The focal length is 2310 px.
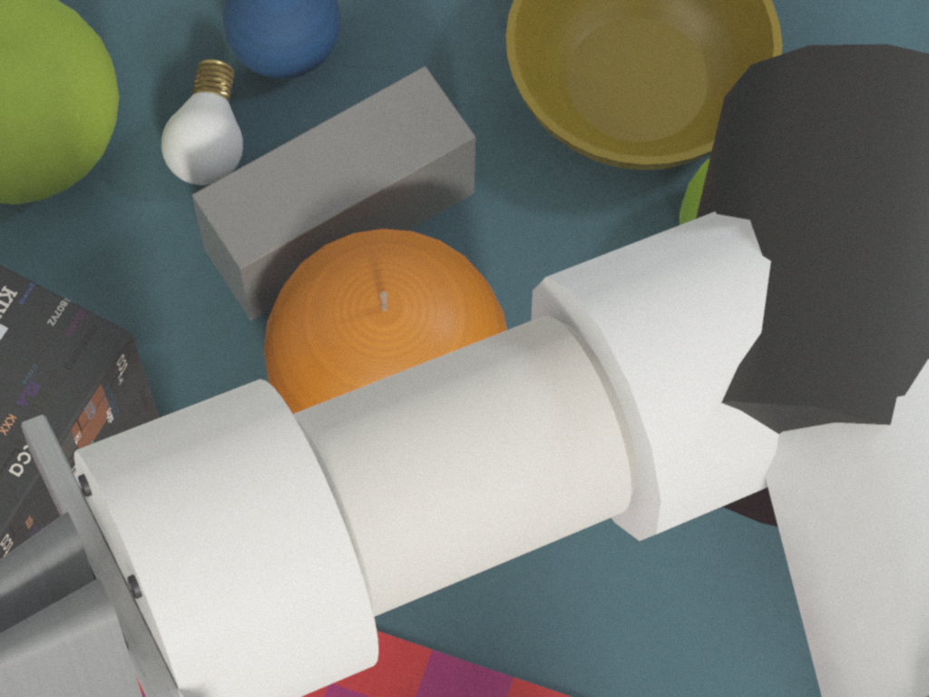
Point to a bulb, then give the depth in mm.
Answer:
[204,129], 817 mm

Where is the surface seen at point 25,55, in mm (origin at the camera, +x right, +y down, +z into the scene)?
(-149, -99, 783)

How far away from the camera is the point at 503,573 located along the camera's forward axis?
788 mm

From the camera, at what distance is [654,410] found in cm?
49.3

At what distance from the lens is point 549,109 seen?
0.839 m

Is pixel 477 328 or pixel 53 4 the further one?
pixel 53 4

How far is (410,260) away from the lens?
2.468 feet

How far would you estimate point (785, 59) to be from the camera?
1.745 ft

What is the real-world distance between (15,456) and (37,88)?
217 mm

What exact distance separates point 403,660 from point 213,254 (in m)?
0.160

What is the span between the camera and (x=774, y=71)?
53.3 centimetres

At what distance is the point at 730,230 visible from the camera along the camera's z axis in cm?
51.4

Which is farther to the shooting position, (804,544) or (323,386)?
(323,386)

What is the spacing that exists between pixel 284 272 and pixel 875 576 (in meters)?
0.370

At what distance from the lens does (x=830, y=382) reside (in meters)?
0.488

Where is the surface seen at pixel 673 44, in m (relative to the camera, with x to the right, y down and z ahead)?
(0.078, -0.113, 0.860)

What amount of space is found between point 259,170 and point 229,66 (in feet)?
0.207

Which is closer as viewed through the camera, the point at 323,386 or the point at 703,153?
the point at 323,386
